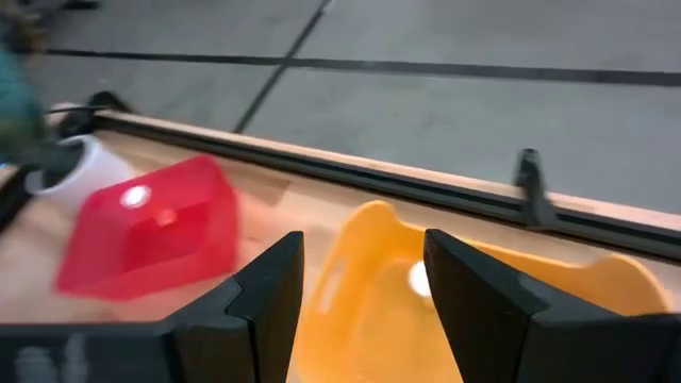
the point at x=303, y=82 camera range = 73.2 inches.
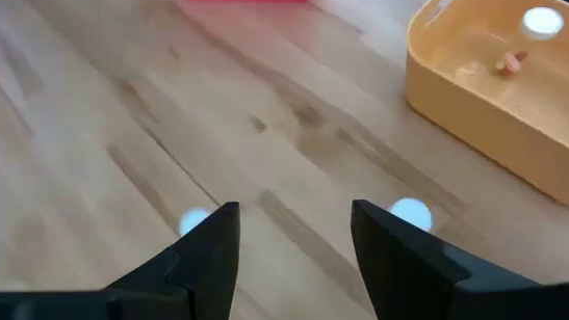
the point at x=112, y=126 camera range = 14.0 inches.
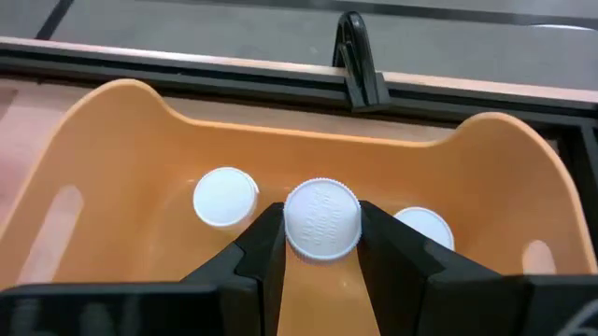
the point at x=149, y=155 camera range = 6.6 inches.
